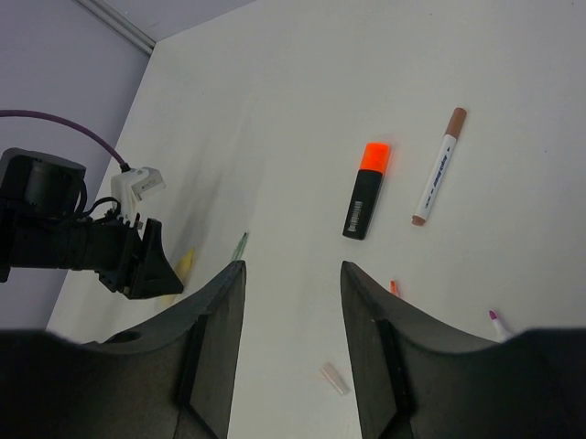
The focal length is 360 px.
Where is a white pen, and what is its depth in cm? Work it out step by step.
Pixel: (456, 123)
Endpoints: (416, 225), (462, 108)
Size in pixels = sqrt((462 - 416)**2 + (225 - 108)**2) = 126 px
Real size ~ 12.3 cm
Depth = focal length * real size / size in pixels = 360 * 12.3 / 126 = 35.1 cm
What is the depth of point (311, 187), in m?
0.430
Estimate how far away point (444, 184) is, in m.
0.340
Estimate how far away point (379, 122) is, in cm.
40.4
